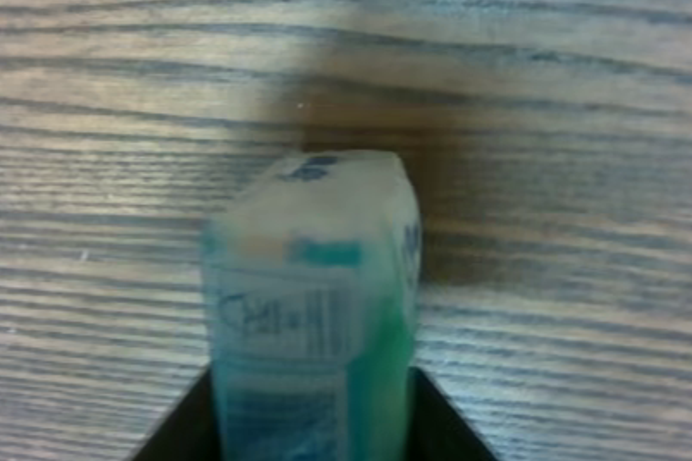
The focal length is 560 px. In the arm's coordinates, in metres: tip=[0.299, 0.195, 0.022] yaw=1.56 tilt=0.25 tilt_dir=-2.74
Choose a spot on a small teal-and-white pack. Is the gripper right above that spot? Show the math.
Small teal-and-white pack: pixel (310, 296)
Going straight down, the gripper lands at: (331, 394)
Gap right in the picture ≈ 0.001 m
Gap up in the picture ≈ 0.027 m
Picture right, in the arm's axes = (cos(yaw), sin(yaw)) = (cos(1.56), sin(1.56)) = (0.011, 1.000)
Picture up, in the arm's axes = (-sin(yaw), cos(yaw)) = (-1.000, 0.011)
Move = gap right × picture right + gap up × picture up = 0.001 × (0.011, 1.000) + 0.027 × (-1.000, 0.011) = (-0.027, 0.001) m
Target = tip + move = (0.299, 0.195) + (-0.027, 0.001) = (0.272, 0.196) m
Distance to move = √((-0.027)² + 0.001²) = 0.027 m
Lined up (within 0.02 m)? 0.027 ≥ 0.02, so no
